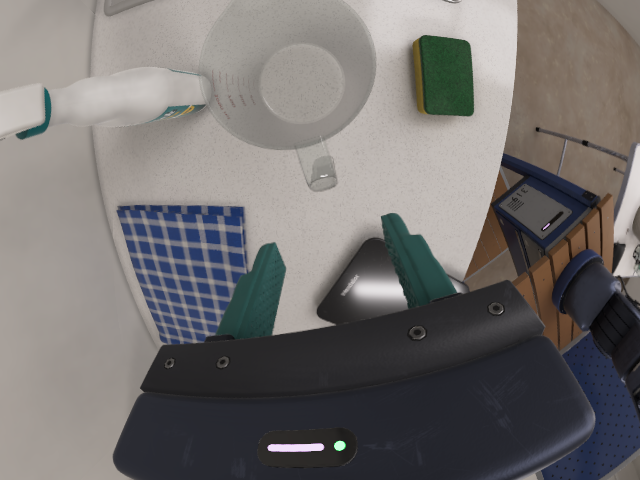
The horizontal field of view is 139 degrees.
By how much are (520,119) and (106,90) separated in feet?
5.344

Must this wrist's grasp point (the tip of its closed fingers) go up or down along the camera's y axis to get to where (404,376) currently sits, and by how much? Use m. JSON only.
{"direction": "down", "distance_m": 0.026}

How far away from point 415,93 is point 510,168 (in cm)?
86.0

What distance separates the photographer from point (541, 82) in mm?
908

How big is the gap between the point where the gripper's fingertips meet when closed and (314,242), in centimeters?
21.8

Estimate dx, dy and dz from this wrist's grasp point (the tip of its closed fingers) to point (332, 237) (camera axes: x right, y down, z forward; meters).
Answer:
(0.011, -0.005, 0.214)

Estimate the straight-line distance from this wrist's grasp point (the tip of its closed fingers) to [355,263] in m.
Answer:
0.219

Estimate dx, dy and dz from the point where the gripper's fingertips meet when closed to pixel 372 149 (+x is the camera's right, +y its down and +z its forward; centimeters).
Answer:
(5.8, -11.3, 15.5)

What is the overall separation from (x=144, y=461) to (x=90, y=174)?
0.446m

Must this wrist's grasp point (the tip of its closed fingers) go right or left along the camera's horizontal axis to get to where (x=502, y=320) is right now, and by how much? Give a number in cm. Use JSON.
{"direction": "right", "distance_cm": 3.5}

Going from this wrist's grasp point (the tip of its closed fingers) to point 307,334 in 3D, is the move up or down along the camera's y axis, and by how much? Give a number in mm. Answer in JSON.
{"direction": "down", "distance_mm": 22}

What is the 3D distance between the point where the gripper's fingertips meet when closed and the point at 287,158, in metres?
0.197

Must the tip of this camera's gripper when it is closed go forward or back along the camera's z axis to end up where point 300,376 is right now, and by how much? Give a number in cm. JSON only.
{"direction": "back", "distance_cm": 9.9}

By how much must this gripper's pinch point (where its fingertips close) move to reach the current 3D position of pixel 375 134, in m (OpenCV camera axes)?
(0.061, -0.130, 0.145)

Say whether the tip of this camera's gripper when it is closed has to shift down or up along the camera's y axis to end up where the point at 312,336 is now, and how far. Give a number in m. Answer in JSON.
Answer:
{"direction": "down", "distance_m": 0.023}

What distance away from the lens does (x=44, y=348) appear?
197 mm

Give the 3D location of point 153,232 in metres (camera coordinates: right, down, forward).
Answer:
(-0.264, -0.012, 0.362)

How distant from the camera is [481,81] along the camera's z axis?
9.99 inches

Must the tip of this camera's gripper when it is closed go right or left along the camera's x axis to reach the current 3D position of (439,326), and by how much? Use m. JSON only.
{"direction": "right", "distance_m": 0.021}

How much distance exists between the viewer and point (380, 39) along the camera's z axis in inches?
9.46
